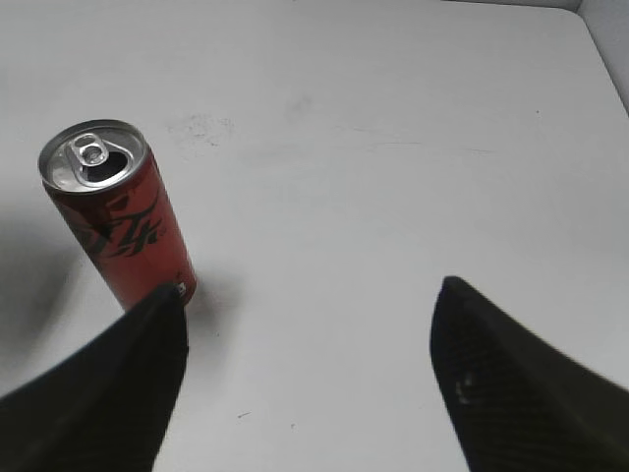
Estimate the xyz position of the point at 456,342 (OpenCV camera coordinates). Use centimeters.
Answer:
(3.1, 2.7, 10.6)

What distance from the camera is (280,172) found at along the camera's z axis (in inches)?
16.50

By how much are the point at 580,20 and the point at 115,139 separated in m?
0.568

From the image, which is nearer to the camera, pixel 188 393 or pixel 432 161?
pixel 188 393

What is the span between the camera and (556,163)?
428 mm

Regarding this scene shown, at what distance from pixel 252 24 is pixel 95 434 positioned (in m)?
0.562

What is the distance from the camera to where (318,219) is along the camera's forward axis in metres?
0.387

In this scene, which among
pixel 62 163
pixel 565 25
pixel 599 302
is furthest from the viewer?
pixel 565 25

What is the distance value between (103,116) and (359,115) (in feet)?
0.804

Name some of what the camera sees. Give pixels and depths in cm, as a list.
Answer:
- cola (116,211): 23.7 cm

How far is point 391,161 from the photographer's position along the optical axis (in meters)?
0.429

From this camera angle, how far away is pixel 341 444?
0.281 meters

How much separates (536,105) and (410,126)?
130mm

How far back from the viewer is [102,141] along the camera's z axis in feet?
0.808

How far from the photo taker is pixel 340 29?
56.3cm

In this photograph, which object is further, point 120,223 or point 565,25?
point 565,25

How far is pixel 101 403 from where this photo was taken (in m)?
0.073

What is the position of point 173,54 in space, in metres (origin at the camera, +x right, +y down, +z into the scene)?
(-0.156, -0.178, 0.529)
